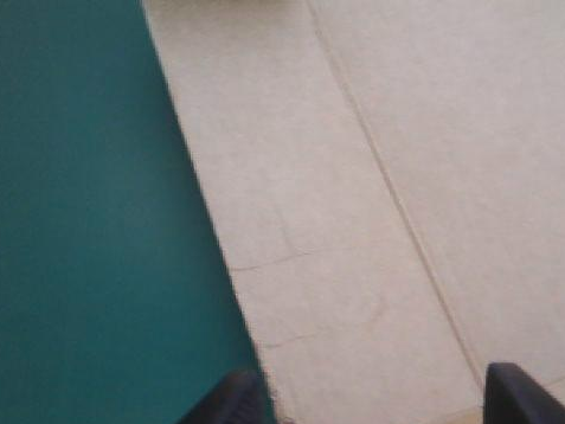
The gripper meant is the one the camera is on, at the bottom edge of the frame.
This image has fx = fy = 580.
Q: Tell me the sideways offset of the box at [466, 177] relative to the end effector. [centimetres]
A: Close to 5.6 centimetres right.
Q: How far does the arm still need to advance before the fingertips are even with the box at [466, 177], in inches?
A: Roughly 8.6 inches ahead of the tips.
